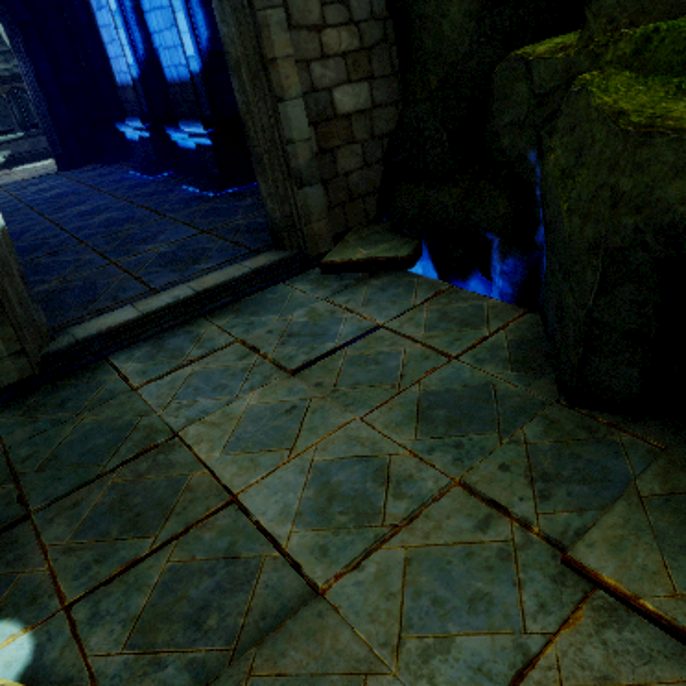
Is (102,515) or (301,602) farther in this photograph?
(102,515)

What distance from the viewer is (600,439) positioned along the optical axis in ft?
11.2

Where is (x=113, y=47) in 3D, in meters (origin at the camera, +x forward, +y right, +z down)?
(13.42, -5.17, -6.81)

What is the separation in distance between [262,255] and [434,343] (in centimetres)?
279

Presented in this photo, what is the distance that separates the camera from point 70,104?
584 inches

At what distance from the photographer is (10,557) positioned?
378cm

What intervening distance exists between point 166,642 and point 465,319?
10.2ft

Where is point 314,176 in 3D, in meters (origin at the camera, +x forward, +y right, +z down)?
(6.44, -0.29, -1.88)

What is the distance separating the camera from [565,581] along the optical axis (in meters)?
2.75

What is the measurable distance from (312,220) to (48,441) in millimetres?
3334

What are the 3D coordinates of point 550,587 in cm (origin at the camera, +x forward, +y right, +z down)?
(274, 96, 109)

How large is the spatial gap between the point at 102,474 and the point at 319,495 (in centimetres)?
156

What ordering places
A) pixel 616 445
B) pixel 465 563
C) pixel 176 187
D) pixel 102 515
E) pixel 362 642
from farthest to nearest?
pixel 176 187, pixel 102 515, pixel 616 445, pixel 465 563, pixel 362 642

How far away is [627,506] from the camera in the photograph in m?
2.94

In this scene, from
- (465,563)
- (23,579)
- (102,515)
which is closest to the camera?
(465,563)

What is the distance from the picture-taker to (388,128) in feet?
22.6

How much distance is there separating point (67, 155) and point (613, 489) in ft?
50.3

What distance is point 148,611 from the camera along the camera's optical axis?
10.5ft

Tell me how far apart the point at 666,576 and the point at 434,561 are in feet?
3.46

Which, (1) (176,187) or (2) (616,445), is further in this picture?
(1) (176,187)

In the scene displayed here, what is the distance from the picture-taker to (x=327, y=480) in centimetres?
366

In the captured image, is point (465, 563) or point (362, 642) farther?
point (465, 563)

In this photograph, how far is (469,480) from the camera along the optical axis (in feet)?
11.1
